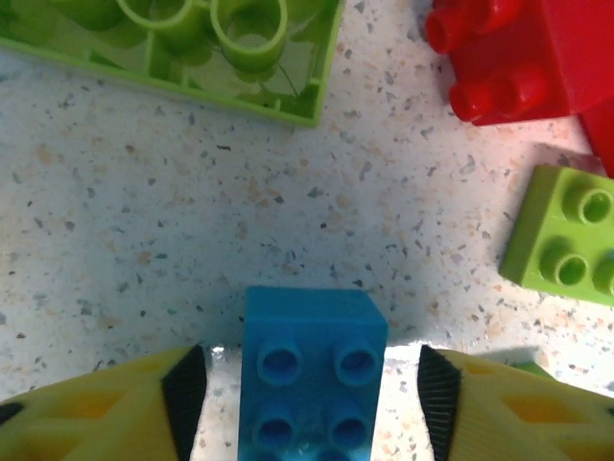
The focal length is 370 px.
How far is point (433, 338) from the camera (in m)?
0.105
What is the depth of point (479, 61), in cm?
7.8
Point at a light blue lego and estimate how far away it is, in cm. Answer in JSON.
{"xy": [314, 343], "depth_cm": 7.9}
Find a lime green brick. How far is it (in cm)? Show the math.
Pixel: (559, 254)
Endpoints: (555, 293), (582, 172)
Apparent size = √((582 - 555)² + (293 - 172)²) = 124 px
True size ≈ 3.1 cm
Depth = focal length · true size / apparent size = 370 · 3.1 / 124 = 9.2 cm
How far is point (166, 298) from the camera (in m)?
0.094
